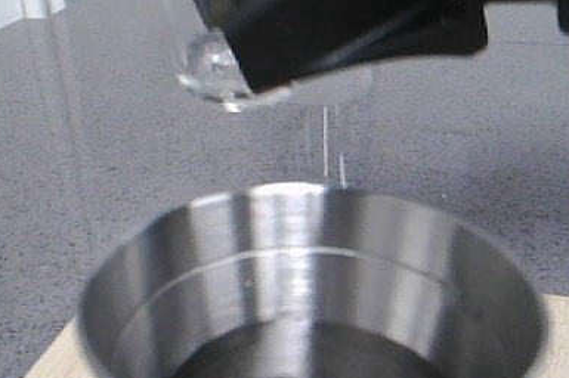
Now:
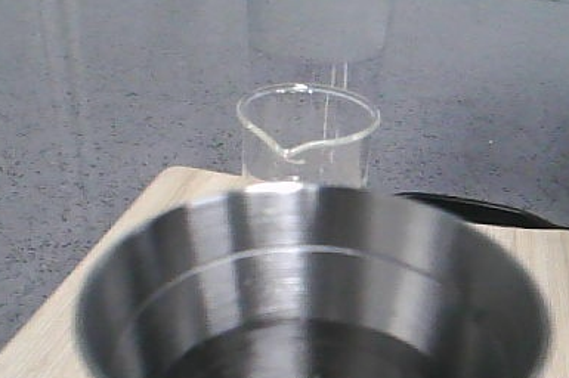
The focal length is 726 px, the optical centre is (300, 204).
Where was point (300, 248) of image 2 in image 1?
moved
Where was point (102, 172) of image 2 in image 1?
[80, 250]
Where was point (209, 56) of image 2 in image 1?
[186, 124]
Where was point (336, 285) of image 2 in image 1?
moved
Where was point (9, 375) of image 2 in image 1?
out of view
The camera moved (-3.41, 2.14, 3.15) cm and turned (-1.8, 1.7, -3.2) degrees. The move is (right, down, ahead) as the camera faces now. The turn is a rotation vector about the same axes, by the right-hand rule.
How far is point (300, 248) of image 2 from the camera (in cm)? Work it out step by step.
In image 1: it moved, so can't triangulate
Estimated depth ~ 9.7 cm
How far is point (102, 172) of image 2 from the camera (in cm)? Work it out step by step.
In image 1: (80, 250)
Lens distortion: small
With the camera's turn undone = (80, 250) rotated by (1.8, -1.7, 3.2) degrees = (55, 214)
Shift in x = 55 - 102 = -47 px
Pixels from centre = 55 - 300 = -245 px
Depth = (focal length * move right - pixels from centre * move ahead) / shift = (726 * (-3.41) - (-245) * 3.15) / (-47) = (-2475.66 - (-771.75)) / (-47) = -1703.91 / (-47) = 36.3 cm
